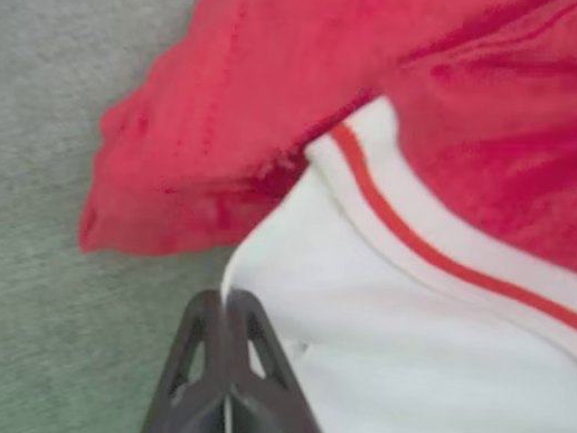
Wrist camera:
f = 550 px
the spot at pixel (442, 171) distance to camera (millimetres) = 123
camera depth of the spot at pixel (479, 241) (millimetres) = 123
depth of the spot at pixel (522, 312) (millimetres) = 119
